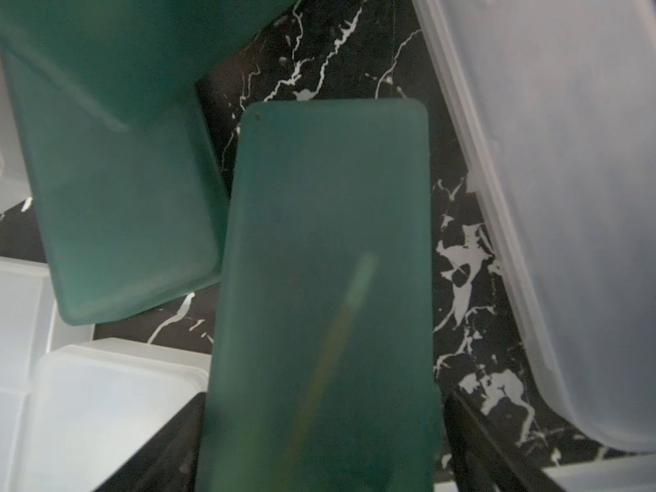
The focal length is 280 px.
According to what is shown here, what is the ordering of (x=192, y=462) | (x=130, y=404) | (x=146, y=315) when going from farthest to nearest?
(x=146, y=315) → (x=130, y=404) → (x=192, y=462)

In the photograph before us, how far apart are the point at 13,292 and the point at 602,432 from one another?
0.752 ft

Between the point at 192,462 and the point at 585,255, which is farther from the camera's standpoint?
the point at 585,255

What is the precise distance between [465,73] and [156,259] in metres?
0.141

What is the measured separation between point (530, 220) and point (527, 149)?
0.091ft

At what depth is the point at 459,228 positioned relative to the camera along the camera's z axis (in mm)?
117

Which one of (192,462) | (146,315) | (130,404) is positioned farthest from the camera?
(146,315)

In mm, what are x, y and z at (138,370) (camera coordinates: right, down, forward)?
(-71, 44, 103)

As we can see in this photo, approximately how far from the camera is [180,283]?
0.098 metres

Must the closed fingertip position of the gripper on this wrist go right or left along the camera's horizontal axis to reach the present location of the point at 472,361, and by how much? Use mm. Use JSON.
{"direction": "right", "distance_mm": 58}

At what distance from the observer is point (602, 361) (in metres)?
0.104

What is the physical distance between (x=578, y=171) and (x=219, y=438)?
0.156 meters

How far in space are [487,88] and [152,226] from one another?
0.470 feet

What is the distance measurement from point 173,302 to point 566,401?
16.6 centimetres

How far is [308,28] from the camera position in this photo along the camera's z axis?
130 millimetres

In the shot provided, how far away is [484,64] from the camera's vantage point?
0.117m

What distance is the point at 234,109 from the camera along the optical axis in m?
0.129

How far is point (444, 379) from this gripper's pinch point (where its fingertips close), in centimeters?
5.0

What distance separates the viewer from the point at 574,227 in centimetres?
10.9

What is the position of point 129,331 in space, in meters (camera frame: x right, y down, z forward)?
(-0.089, 0.036, 0.124)

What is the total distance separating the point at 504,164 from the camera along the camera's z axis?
0.114 m

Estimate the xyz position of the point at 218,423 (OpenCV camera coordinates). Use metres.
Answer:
(-0.030, 0.046, 0.076)

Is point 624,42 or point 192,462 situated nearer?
point 192,462

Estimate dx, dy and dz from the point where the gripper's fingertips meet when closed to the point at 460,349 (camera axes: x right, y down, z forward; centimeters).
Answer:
(5.3, -1.2, 1.8)

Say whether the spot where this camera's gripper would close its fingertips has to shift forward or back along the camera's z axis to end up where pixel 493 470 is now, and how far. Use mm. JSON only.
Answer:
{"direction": "back", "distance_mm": 28}

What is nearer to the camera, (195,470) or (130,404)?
(195,470)

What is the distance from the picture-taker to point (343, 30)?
129 millimetres
